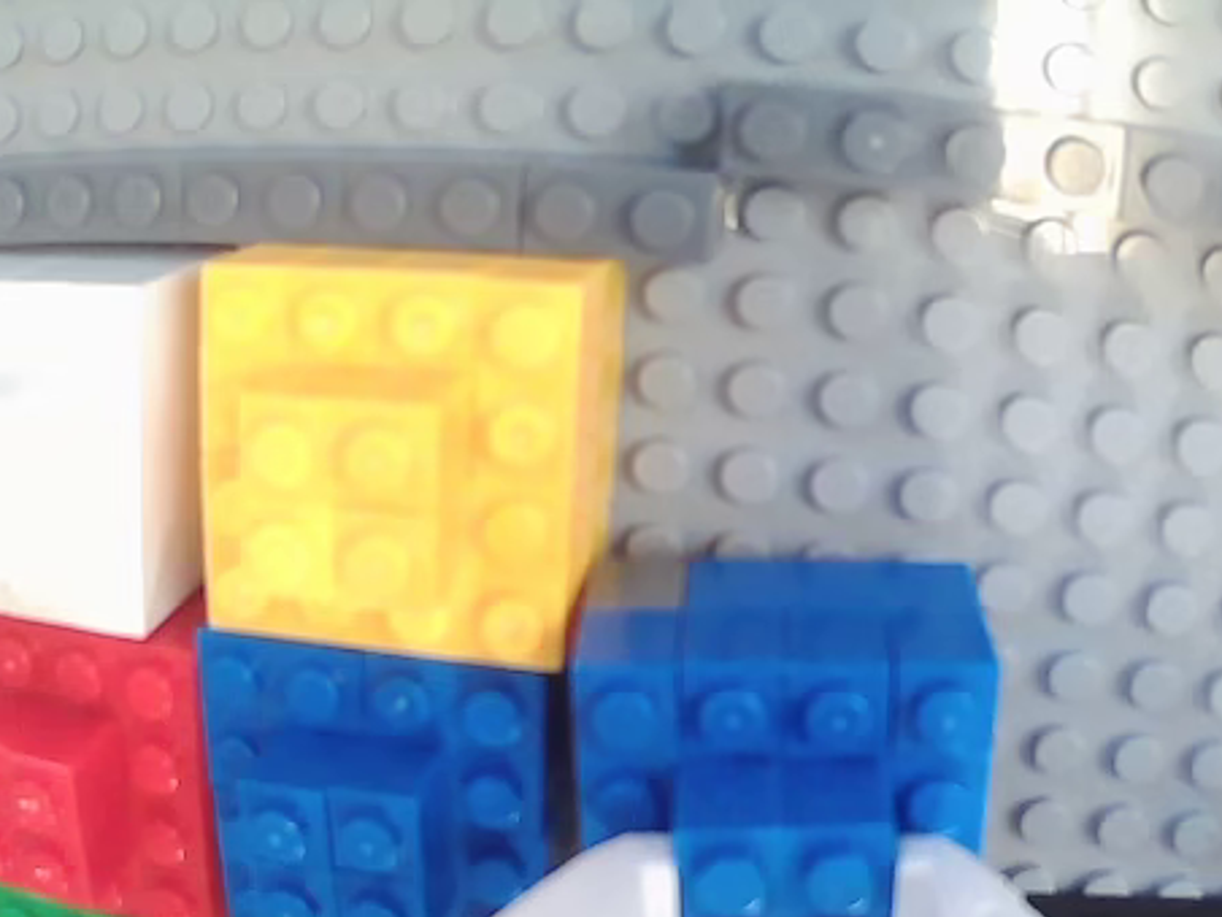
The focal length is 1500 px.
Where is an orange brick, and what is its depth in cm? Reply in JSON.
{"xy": [412, 407], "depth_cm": 10.7}
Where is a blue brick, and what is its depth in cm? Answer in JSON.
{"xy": [377, 777], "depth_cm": 11.7}
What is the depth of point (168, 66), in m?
0.12
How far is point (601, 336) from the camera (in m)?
0.12
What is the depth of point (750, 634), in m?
0.12
